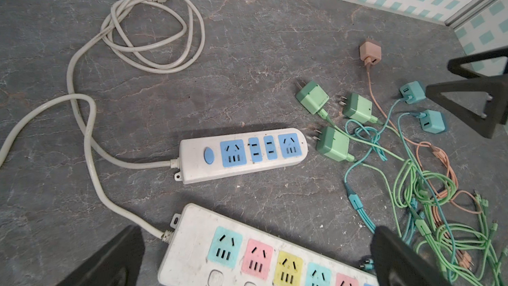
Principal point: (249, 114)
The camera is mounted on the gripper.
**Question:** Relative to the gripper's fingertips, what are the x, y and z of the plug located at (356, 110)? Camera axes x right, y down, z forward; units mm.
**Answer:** (190, -49, 333)

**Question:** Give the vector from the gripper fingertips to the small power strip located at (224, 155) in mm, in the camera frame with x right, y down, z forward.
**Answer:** (-41, 8, 220)

